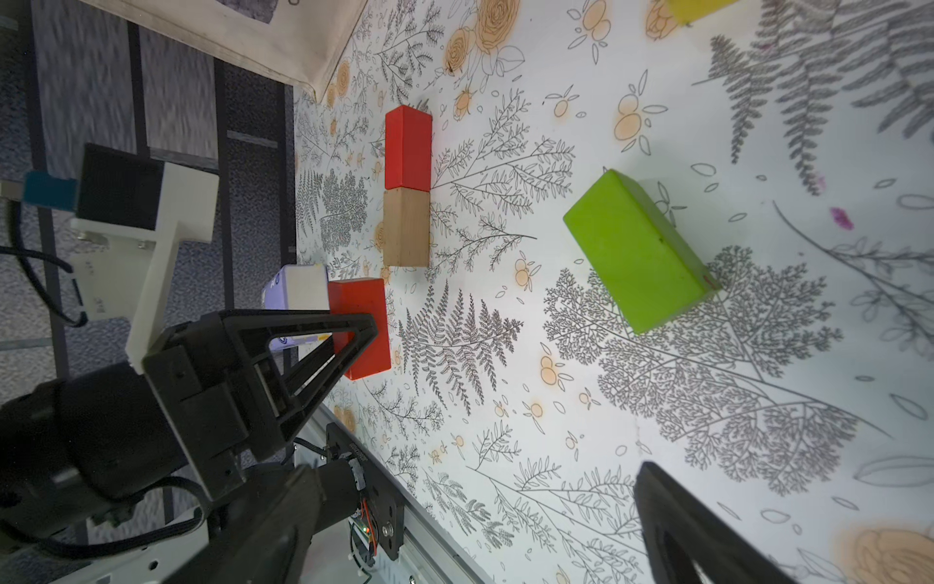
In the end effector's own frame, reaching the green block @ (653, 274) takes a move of 7.1 cm right, 3.6 cm up and 5.7 cm forward.
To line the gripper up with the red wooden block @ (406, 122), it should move 5.4 cm left and 8.6 cm up.
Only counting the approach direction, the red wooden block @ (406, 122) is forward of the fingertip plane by 22.6 cm.
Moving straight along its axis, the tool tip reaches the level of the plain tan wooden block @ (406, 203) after 20.6 cm.
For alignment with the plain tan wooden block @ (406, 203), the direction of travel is left.
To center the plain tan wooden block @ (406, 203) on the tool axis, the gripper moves 5.5 cm left and 3.0 cm up.
